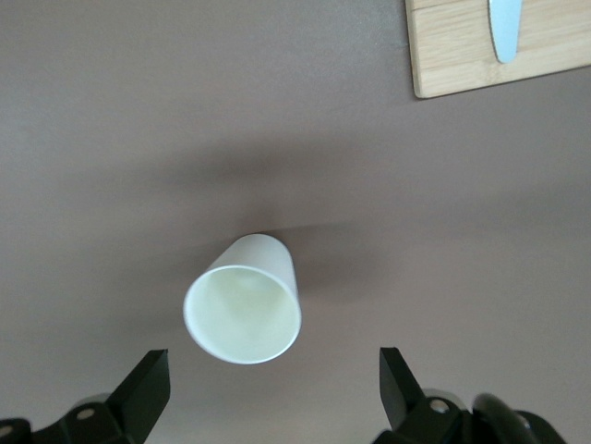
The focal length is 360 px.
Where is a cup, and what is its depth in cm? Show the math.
Location: (226, 319)
Endpoints: (211, 265), (290, 344)
Size in pixels = √((290 - 211)² + (344 - 265)²) = 112 px
Actual size ≈ 7.6 cm
Distance = focal length · actual size / size in pixels = 360 · 7.6 / 112 = 24.4 cm
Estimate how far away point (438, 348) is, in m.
0.332
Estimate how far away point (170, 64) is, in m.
0.259
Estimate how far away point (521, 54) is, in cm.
23.7
